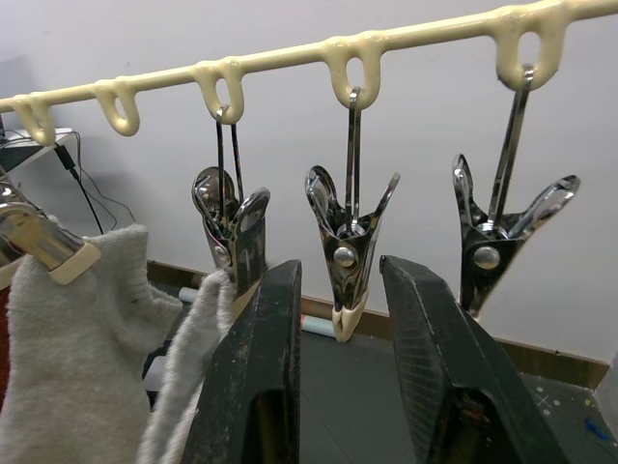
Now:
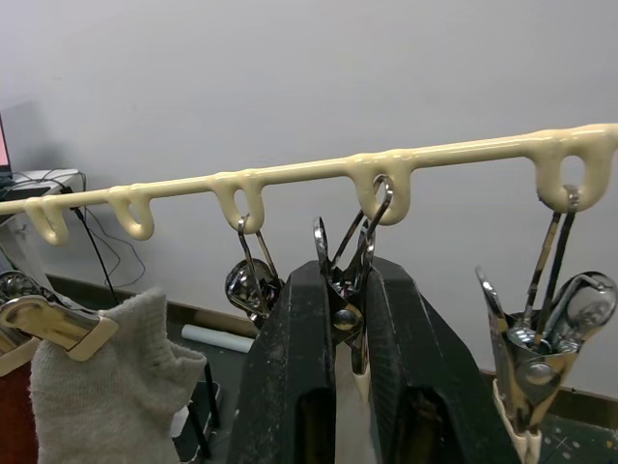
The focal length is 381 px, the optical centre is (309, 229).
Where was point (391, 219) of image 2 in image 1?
moved
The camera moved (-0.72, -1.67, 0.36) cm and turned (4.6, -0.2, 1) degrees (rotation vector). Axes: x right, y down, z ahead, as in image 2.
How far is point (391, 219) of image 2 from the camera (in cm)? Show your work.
In image 1: it moved, so can't triangulate
Depth by eye ≈ 9.3 cm
